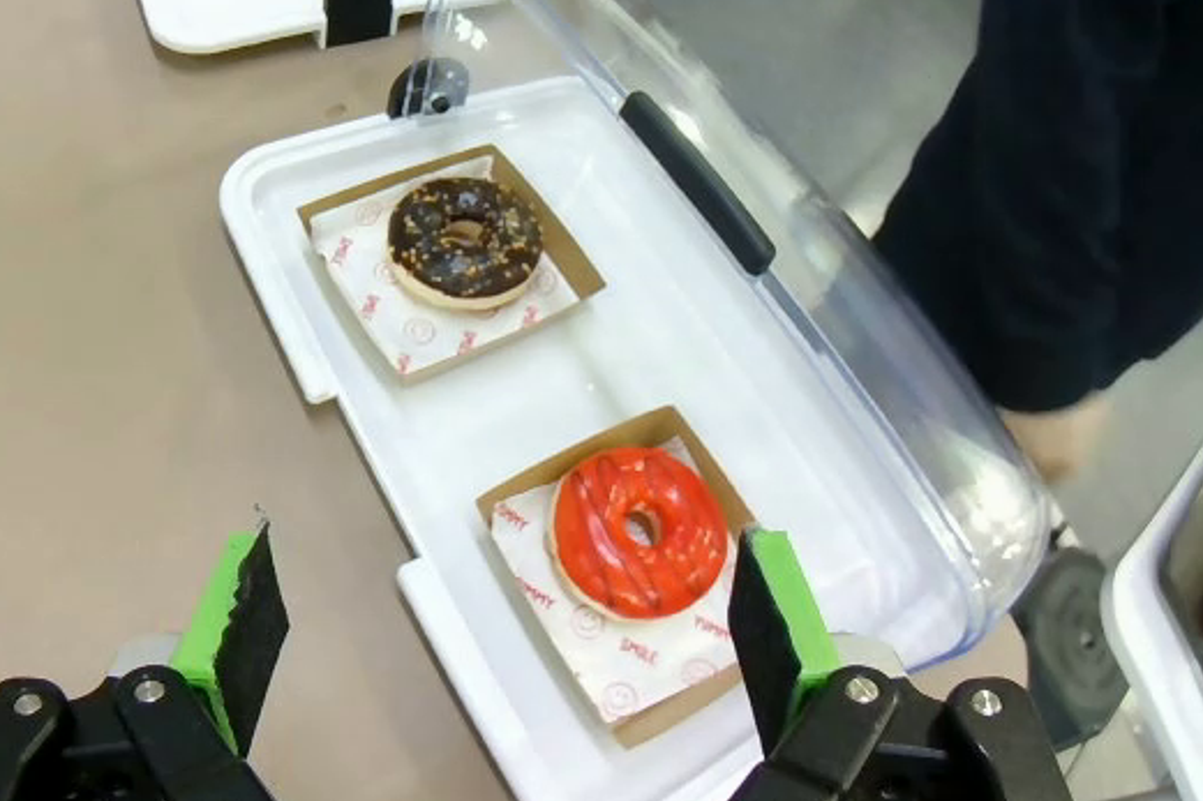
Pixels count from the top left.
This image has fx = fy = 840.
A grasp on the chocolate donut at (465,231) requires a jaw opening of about 90 mm.
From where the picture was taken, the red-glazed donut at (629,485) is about 413 mm away.
